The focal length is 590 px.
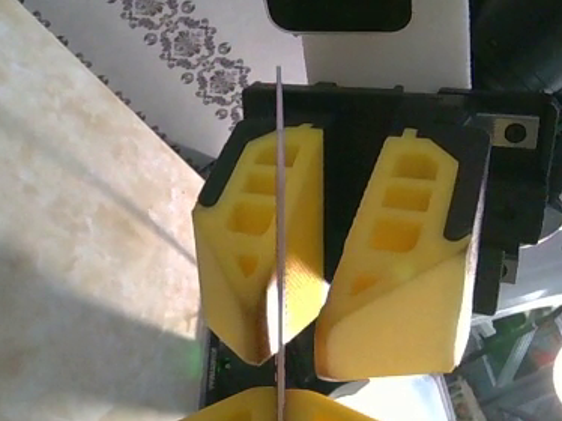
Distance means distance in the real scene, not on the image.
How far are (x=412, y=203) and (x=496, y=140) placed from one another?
0.053m

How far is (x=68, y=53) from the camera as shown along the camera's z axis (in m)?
0.577

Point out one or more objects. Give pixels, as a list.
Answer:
- card (278, 203)

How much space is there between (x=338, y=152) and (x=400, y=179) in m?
0.040

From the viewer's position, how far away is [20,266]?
38.8 centimetres

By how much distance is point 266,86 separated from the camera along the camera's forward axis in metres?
0.184

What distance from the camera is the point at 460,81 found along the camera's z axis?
178 mm

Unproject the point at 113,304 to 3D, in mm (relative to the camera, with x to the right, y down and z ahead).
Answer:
(-126, 71, 444)

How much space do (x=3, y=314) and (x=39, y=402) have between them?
0.057 meters

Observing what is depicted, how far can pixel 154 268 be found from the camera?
511 millimetres

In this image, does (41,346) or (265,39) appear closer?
(41,346)

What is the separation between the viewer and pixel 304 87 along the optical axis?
0.589 feet

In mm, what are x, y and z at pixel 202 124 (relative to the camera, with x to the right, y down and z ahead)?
(-95, -105, 716)

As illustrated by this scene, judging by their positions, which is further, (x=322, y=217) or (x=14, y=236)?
(x=14, y=236)

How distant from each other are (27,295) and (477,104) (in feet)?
1.032

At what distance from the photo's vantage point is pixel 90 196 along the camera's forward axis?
0.489m

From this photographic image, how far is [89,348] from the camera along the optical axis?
1.314 feet

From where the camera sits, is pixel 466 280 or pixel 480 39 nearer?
pixel 466 280
